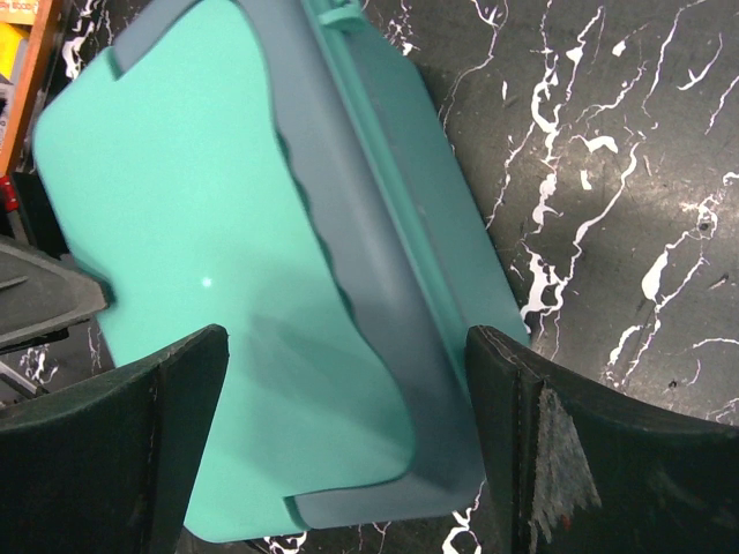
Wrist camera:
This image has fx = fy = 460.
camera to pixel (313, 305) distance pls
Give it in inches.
6.0

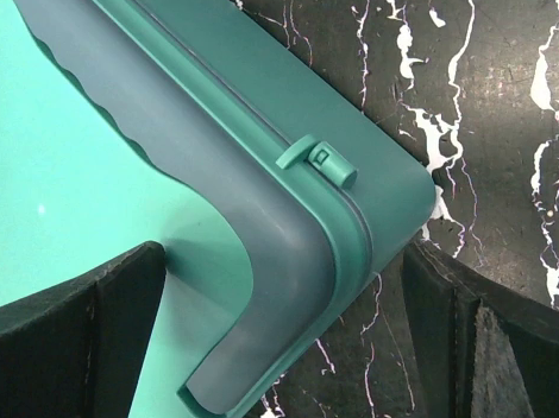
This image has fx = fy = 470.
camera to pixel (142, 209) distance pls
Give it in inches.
6.1

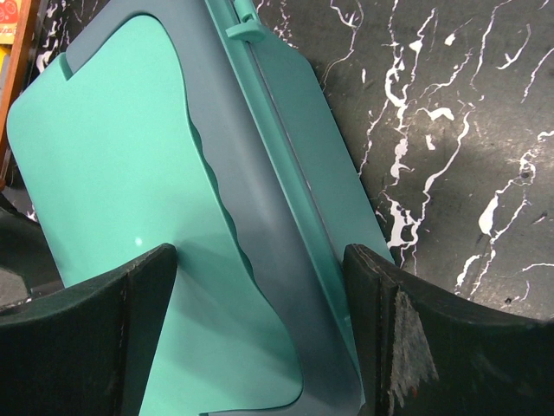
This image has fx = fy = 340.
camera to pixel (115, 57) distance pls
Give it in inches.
5.8

